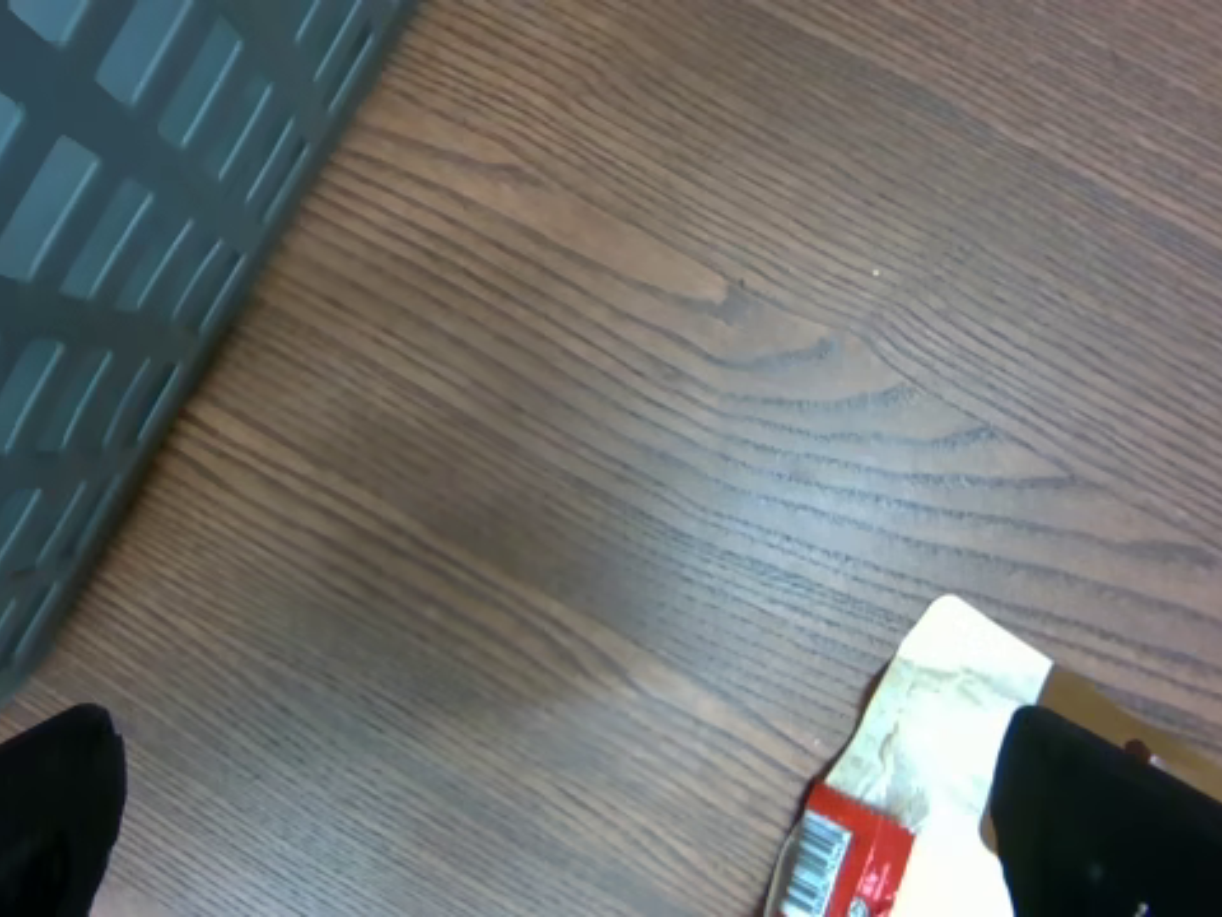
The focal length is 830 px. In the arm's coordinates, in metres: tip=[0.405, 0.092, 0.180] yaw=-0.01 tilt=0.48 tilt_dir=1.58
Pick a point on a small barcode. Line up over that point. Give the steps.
Small barcode: pixel (826, 839)
Where the gripper would land: (548, 575)
Offset right in the picture ~ 0.090 m
Offset up in the picture ~ -0.082 m
Picture right, in the arm's axes = (cos(yaw), sin(yaw)) = (cos(-0.01), sin(-0.01)) = (1.000, -0.010)
Picture up, in the arm's axes = (-sin(yaw), cos(yaw)) = (0.010, 1.000)
Move = offset right * picture right + offset up * picture up = 0.090 * (1.000, -0.010) + (-0.082) * (0.010, 1.000) = (0.089, -0.083) m
Target = tip + move = (0.405, 0.092) + (0.089, -0.083) = (0.494, 0.009) m
Length of the move = sqrt(0.089**2 + (-0.083)**2) = 0.122 m
Lined up before the move (within 0.02 m)? 0.122 >= 0.02, so no
